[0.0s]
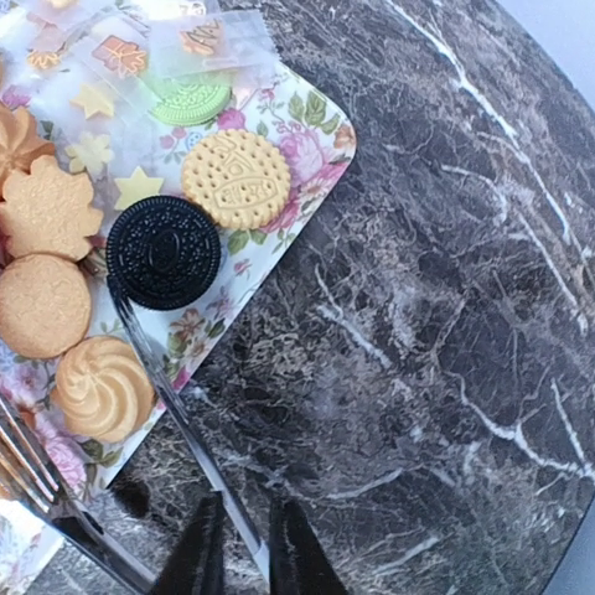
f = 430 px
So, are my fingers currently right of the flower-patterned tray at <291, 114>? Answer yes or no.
no
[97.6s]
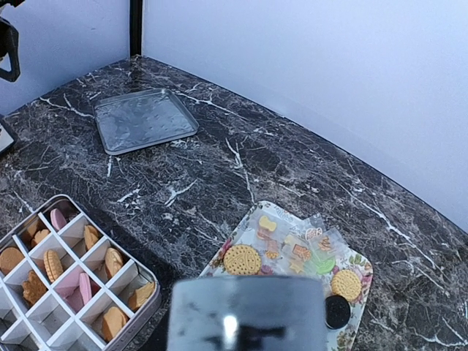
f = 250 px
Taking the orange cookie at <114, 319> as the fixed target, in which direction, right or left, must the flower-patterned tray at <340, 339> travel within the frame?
left
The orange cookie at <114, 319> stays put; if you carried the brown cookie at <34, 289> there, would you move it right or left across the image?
right
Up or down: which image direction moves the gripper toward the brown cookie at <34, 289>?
down
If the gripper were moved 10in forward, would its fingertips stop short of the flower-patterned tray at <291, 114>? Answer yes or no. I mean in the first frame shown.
no
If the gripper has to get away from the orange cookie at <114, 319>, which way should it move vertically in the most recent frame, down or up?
up
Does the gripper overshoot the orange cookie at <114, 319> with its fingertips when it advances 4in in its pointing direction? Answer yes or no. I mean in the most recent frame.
yes
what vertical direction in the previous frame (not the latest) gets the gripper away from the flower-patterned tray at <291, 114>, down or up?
down
